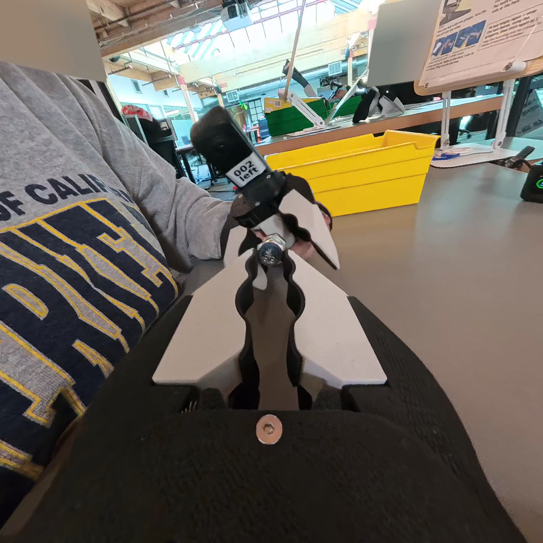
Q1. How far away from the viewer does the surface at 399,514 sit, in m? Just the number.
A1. 0.039

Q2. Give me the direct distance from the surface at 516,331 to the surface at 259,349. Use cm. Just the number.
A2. 20.3

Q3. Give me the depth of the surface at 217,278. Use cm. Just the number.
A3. 10.7

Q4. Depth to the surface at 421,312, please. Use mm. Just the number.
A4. 208

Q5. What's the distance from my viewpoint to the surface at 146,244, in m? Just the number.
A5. 0.293

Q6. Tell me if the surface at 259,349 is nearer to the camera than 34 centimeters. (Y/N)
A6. Y

